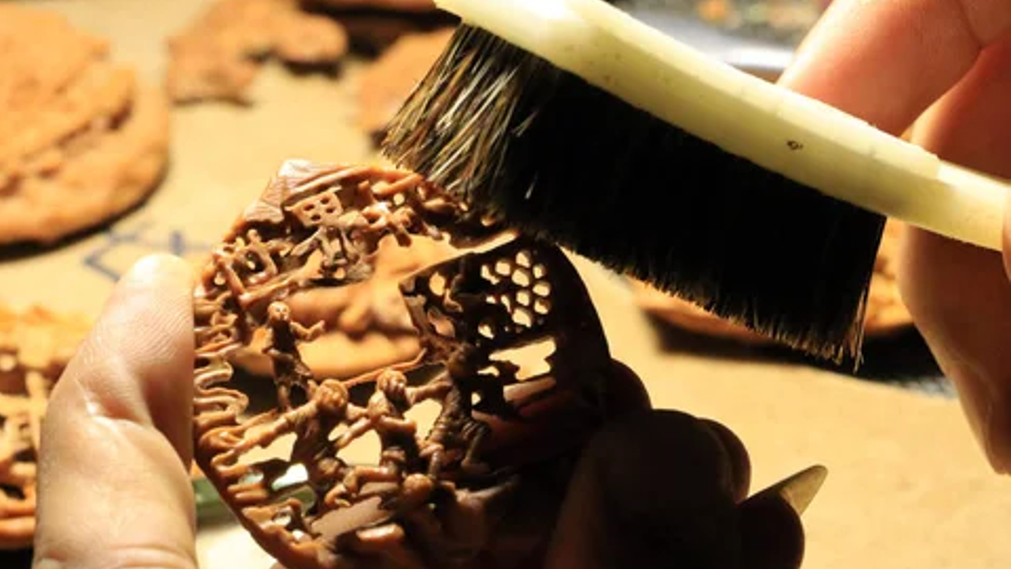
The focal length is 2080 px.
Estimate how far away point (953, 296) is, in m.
0.313
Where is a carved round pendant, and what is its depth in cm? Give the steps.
Location: (397, 422)
Opposite edges: (312, 165), (460, 565)
Size in pixels = sqrt((460 - 312)**2 + (565 - 165)**2) = 427 px
True size ~ 5.2 cm
Depth = focal length * true size / size in pixels = 2080 * 5.2 / 427 = 25.3 cm
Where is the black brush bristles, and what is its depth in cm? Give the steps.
Location: (641, 194)
Opposite edges: (413, 93), (864, 300)
Size in pixels = sqrt((864 - 413)**2 + (300 - 93)**2) = 496 px
True size ~ 5.7 cm
Depth = focal length * true size / size in pixels = 2080 * 5.7 / 496 = 23.9 cm
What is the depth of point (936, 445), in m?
0.374
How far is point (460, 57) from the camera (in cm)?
24.7
